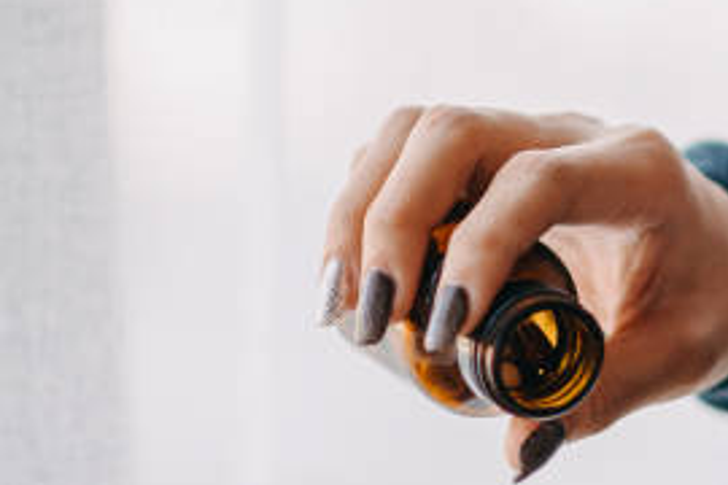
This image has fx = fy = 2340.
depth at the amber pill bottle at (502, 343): 66.9 centimeters
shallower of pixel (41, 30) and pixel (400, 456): pixel (41, 30)
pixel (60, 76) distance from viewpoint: 71.8 centimeters
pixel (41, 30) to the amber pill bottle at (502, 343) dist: 17.6 centimeters
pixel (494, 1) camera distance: 90.6 centimeters
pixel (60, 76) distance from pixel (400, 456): 23.4 centimeters
